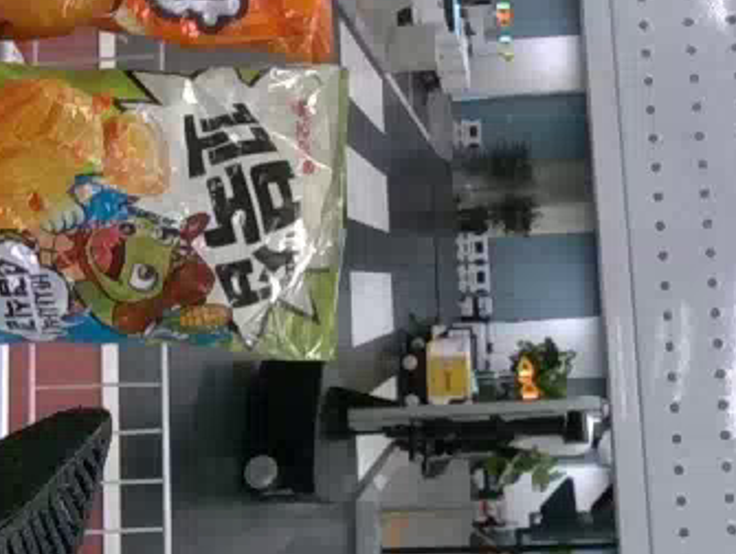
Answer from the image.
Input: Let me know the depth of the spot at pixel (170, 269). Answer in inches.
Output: 17.6
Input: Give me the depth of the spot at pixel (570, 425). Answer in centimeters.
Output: 373.9
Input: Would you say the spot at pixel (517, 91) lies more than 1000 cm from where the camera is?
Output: No
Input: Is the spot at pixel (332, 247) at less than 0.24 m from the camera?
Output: No
